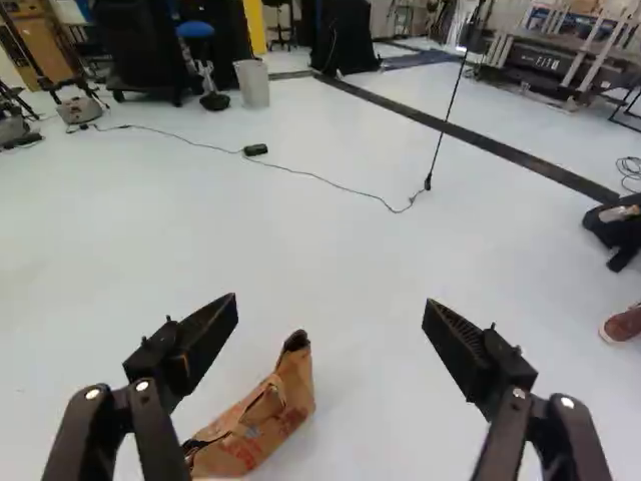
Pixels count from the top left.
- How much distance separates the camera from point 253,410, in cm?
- 57.1 cm
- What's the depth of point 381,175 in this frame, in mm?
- 1843 mm
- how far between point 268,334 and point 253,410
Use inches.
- 17.2 in
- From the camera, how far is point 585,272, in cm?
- 124.7 cm
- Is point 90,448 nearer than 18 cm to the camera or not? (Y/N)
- Y
